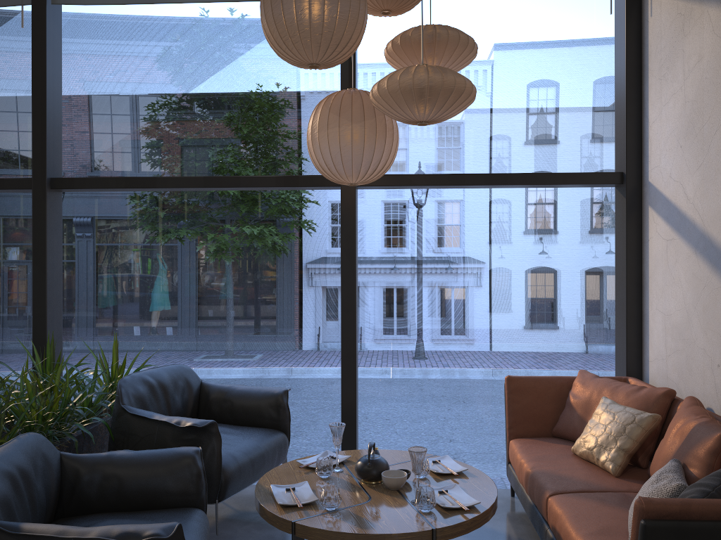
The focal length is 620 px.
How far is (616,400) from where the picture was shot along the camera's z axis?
3.41 meters

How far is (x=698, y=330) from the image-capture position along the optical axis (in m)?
3.23

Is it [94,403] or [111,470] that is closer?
[111,470]

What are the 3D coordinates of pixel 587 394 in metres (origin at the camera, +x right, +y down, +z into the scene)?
(1.31, 0.72, 3.60)

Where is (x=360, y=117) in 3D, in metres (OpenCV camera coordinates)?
(0.00, -0.72, 2.95)

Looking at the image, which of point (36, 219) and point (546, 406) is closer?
point (546, 406)

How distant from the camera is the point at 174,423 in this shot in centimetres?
311

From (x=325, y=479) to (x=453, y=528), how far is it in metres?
0.74

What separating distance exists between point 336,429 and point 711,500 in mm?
1659

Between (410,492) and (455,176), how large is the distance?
6.90 ft

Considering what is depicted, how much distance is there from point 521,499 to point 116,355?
2.58 metres

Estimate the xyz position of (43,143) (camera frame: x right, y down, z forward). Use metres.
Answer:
(-2.11, -0.85, 4.16)

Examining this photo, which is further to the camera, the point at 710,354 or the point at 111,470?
the point at 710,354

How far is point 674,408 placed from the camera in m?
3.19

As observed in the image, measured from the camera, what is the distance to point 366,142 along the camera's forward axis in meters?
2.96

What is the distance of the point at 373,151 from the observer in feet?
9.79

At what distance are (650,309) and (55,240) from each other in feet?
12.8

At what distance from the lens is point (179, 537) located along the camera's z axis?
206 centimetres

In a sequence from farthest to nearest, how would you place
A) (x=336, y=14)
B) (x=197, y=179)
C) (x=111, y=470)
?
(x=197, y=179)
(x=111, y=470)
(x=336, y=14)

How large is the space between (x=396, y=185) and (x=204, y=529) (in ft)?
7.80

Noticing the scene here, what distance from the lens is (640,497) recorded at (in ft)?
5.98

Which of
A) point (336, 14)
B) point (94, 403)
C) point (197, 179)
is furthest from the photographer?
point (197, 179)

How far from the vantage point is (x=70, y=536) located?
6.43 feet
